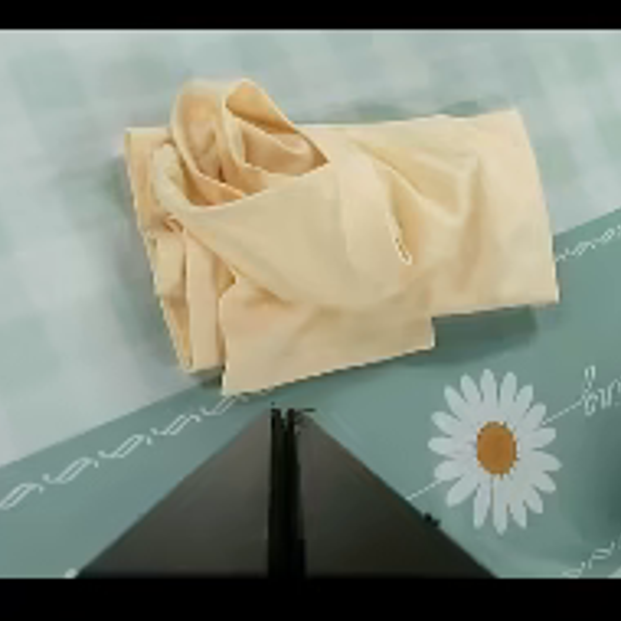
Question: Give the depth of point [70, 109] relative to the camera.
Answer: around 50.1 centimeters

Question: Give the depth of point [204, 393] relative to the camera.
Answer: around 50.6 centimeters

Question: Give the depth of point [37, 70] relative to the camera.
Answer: around 49.7 centimeters

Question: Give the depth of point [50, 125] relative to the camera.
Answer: around 49.4 centimeters

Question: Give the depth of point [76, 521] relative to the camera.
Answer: around 45.8 centimeters

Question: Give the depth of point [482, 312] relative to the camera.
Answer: around 61.5 centimeters

